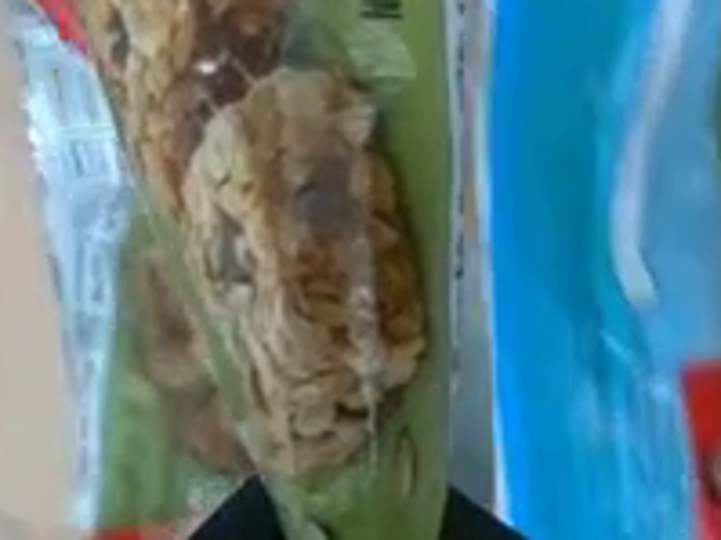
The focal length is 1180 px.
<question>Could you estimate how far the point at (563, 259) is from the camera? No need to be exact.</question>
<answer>approx. 7 in</answer>
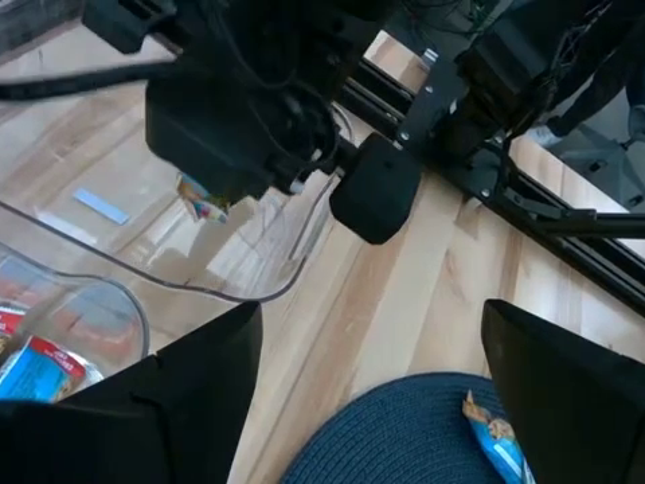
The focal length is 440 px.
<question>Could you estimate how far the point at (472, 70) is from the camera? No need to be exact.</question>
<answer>approx. 16 in</answer>
